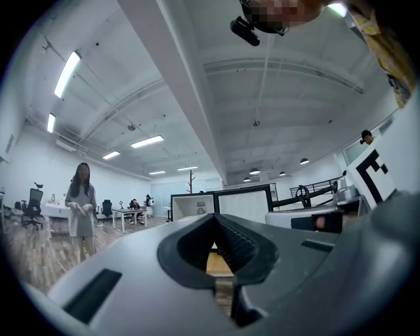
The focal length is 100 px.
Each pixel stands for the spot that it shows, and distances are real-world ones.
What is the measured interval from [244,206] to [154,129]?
372.2cm

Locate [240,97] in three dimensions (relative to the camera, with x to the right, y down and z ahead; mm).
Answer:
(755, -1822, 2211)

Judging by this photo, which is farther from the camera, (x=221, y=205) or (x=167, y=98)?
(x=167, y=98)

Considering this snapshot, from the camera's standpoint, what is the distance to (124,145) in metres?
3.508

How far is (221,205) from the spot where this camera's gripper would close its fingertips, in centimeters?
58.3

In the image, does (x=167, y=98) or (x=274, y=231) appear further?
(x=167, y=98)

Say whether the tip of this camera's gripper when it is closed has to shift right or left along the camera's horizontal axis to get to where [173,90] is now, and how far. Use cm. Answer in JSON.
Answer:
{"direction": "left", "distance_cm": 36.3}

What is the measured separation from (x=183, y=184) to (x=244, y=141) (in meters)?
4.077

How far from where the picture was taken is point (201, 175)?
19.093ft

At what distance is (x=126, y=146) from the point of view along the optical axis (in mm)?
3673

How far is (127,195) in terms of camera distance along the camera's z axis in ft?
13.990

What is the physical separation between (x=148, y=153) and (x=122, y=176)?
79.50 inches

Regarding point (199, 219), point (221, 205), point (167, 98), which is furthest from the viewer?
point (167, 98)

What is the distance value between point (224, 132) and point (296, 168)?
16.434 ft

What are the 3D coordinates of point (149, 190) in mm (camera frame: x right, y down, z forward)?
(-3964, 1490, 5639)

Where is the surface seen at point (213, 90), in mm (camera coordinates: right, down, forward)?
(51, -1832, 2025)

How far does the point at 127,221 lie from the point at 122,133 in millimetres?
3853

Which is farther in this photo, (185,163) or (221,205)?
(185,163)

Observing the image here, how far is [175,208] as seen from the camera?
31.66 inches

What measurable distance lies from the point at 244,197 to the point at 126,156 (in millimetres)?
6086

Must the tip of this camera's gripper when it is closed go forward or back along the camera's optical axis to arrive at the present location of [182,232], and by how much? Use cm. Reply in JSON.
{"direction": "back", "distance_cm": 4.5}

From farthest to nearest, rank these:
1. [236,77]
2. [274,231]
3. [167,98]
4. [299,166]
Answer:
[299,166] > [167,98] > [236,77] > [274,231]

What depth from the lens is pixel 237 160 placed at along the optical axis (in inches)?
213.14

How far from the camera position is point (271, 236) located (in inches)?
2.06

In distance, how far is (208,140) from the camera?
1.728 m

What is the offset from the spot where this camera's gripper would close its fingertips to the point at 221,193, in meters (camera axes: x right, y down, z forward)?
(0.062, 0.132, 0.565)

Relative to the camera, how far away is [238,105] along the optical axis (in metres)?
2.464
